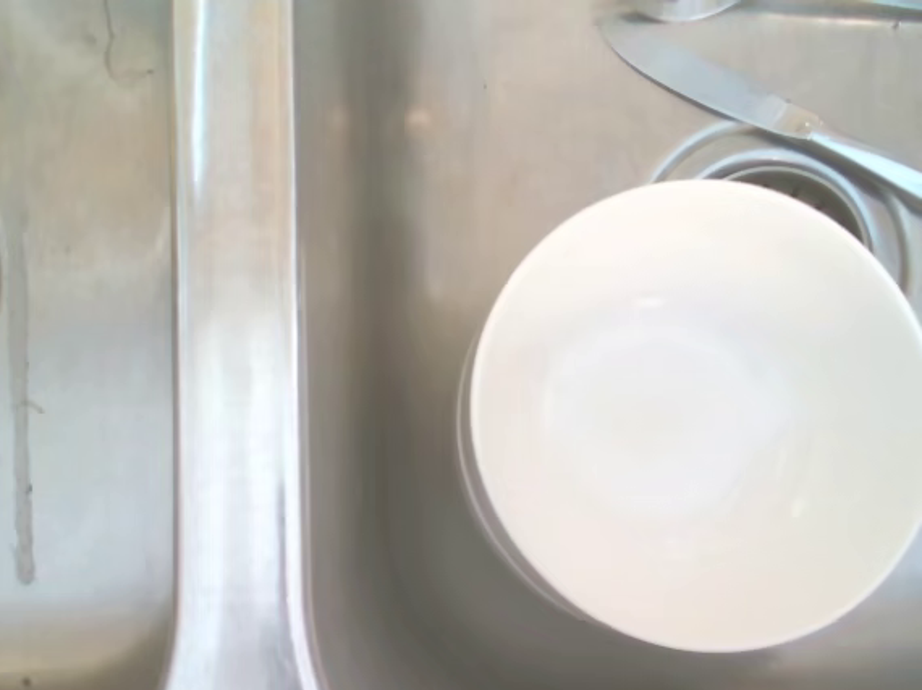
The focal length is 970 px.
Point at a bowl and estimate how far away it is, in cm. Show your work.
Location: (689, 429)
Opposite edges: (690, 181), (690, 650)
Apparent size = 650 - 181 = 469 px
True size ≈ 15.7 cm
Distance from the camera = focal length * true size / apparent size = 970 * 15.7 / 469 = 32.5 cm
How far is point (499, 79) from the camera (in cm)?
43.9
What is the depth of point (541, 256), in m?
0.329
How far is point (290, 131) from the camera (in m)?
0.232
